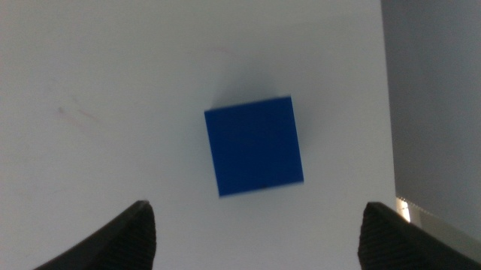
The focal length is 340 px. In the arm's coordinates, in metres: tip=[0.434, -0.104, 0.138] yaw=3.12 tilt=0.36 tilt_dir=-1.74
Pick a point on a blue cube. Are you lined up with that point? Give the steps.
Blue cube: at (254, 145)
Spot straight below the gripper: (243, 193)
Error right in the image ~ 0.005 m
Error up in the image ~ 0.027 m
Image right, in the arm's axes = (cos(yaw), sin(yaw)) = (cos(3.12), sin(3.12)) = (-1.000, 0.022)
Image up, in the arm's axes = (-sin(yaw), cos(yaw)) = (-0.022, -1.000)
Move = error right * image right + error up * image up = 0.005 * (-1.000, 0.022) + 0.027 * (-0.022, -1.000) = (-0.006, -0.027) m
Target = tip + move = (0.434, -0.104) + (-0.006, -0.027) = (0.428, -0.131) m
Length of the move = sqrt((-0.006)**2 + (-0.027)**2) = 0.028 m
Lined up (within 0.02 m)? 0.028 >= 0.02, so no
